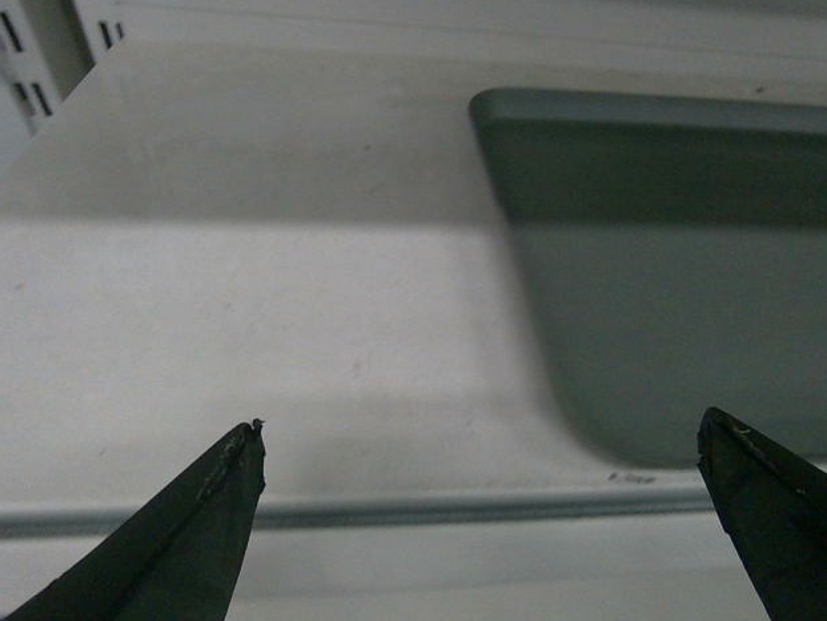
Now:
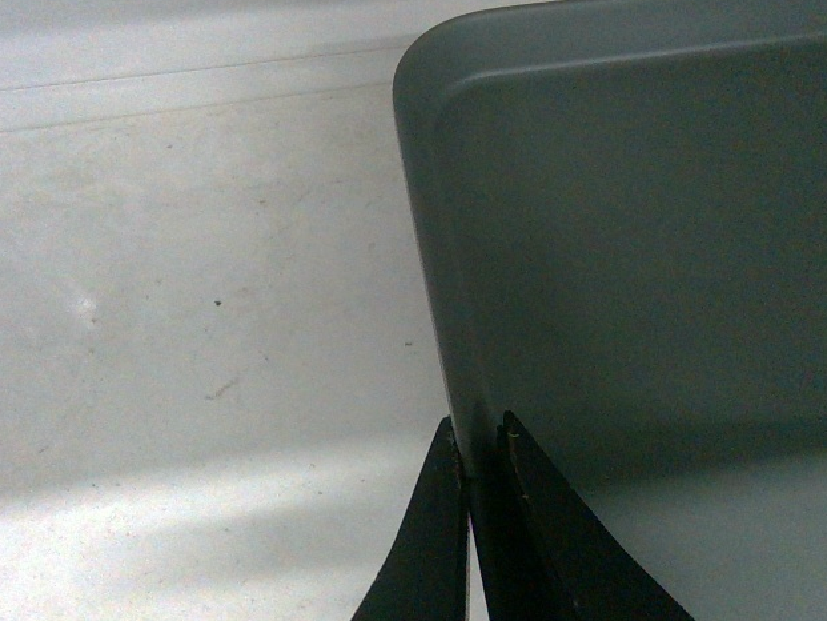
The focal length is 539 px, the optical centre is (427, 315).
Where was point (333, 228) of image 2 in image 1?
[451, 124]
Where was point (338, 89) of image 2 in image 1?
[449, 57]
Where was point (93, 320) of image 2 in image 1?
[270, 143]
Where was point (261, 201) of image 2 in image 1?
[395, 103]
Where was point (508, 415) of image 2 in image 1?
on the gripper
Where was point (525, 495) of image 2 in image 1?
on the gripper
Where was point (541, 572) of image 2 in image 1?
on the gripper
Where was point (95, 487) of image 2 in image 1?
[279, 224]
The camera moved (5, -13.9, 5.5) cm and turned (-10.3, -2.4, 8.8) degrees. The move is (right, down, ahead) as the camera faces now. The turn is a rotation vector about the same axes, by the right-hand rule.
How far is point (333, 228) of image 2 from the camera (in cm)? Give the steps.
Match in image 1: (451, 124)
Lens distortion: small
Without the rotation = (451, 124) rotated by (10.3, 2.4, -8.8) degrees = (437, 3)
Disparity in y = 3 - 228 = -225 px
Pixels from centre = 3 - 315 = -312 px
Depth = (focal length * move down - pixels from centre * move ahead) / disparity = (539 * (-13.9) - (-312) * 5.5) / (-225) = (-7492.1 - (-1716)) / (-225) = -5776.1 / (-225) = 25.7 cm
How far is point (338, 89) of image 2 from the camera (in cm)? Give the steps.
Match in image 1: (449, 57)
Lens distortion: small
Without the rotation = (449, 57) rotated by (10.3, 2.4, -8.8) degrees = (423, -77)
Disparity in y = -77 - 89 = -166 px
Pixels from centre = -77 - 315 = -392 px
Depth = (focal length * move down - pixels from centre * move ahead) / disparity = (539 * (-13.9) - (-392) * 5.5) / (-166) = (-7492.1 - (-2156)) / (-166) = -5336.1 / (-166) = 32.1 cm
